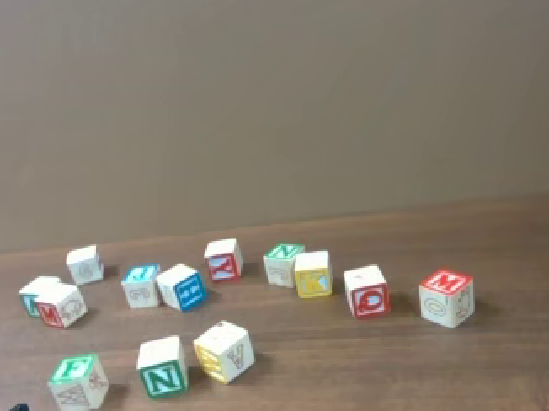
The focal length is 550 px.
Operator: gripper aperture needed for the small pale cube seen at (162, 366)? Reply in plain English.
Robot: Something like 3.2 cm.
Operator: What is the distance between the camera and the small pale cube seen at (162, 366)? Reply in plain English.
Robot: Roughly 38.7 cm from the viewpoint.
